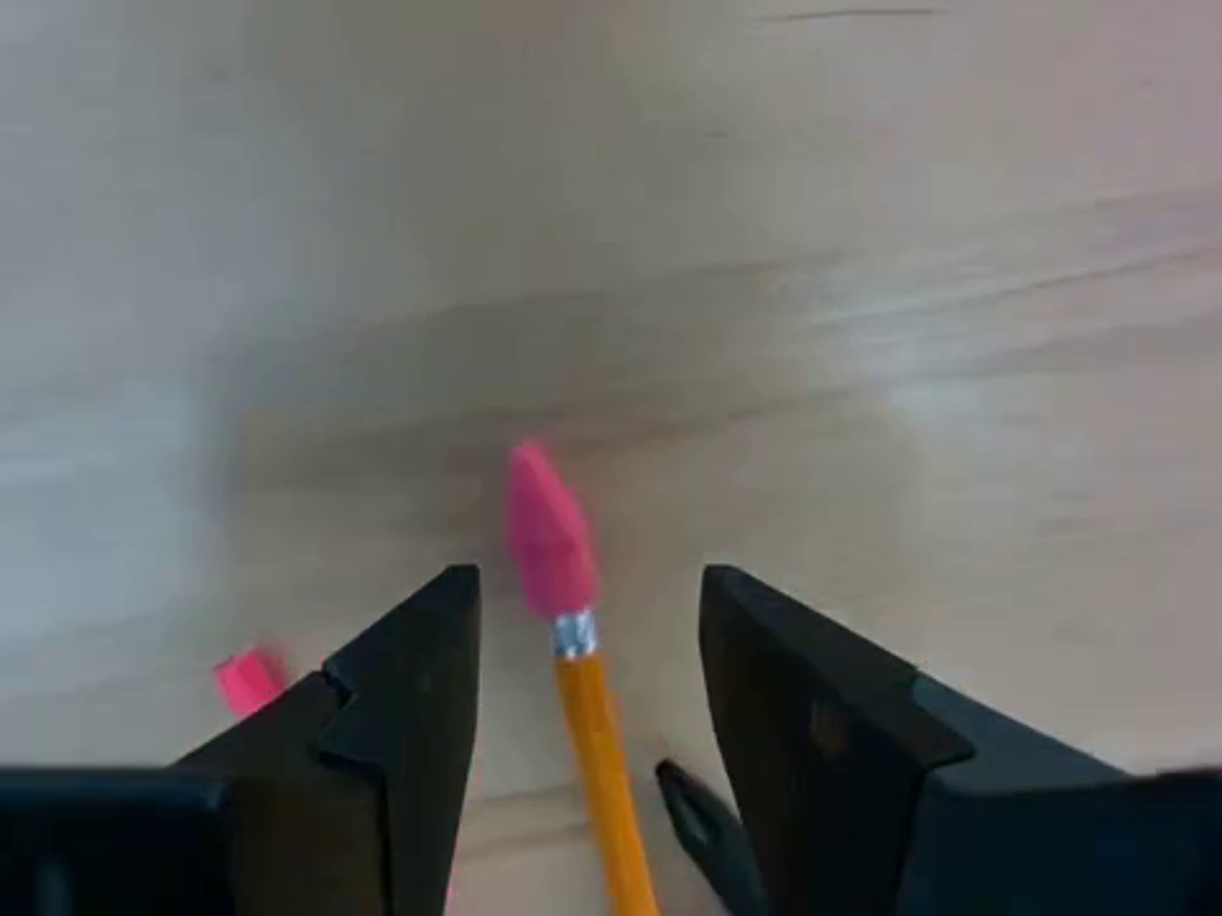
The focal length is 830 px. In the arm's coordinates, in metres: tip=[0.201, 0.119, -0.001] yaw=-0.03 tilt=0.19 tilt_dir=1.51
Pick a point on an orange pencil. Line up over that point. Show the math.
Orange pencil: pixel (585, 720)
Going straight down, the gripper lands at: (594, 572)
Gap right in the image ≈ -0.001 m
Gap up in the image ≈ -0.024 m
Image right, in the arm's axes = (cos(yaw), sin(yaw)) = (cos(-0.03), sin(-0.03)) = (1.000, -0.030)
Image up, in the arm's axes = (-sin(yaw), cos(yaw)) = (0.030, 1.000)
Move = gap right × image right + gap up × image up = -0.001 × (1.000, -0.030) + (-0.024) × (0.030, 1.000) = (-0.002, -0.024) m
Goal = tip + move = (0.201, 0.119) + (-0.002, -0.024) = (0.199, 0.095) m
Length of the move = √((-0.002)² + (-0.024)²) = 0.024 m
Lined up before moving (within 0.02 m)? 0.024 ≥ 0.02, so no
